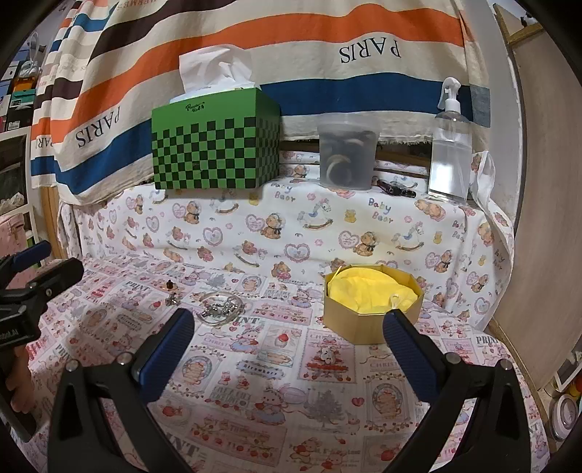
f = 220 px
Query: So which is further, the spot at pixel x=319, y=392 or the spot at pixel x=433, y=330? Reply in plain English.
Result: Ranking the spot at pixel x=319, y=392 and the spot at pixel x=433, y=330 by depth, the farther comes out as the spot at pixel x=433, y=330.
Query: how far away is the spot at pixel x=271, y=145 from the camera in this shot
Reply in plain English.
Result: The picture puts the spot at pixel x=271, y=145 at a depth of 32.1 cm.
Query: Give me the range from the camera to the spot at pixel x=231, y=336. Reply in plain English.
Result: Relative to the camera, the spot at pixel x=231, y=336 sits at a depth of 22.3 cm.
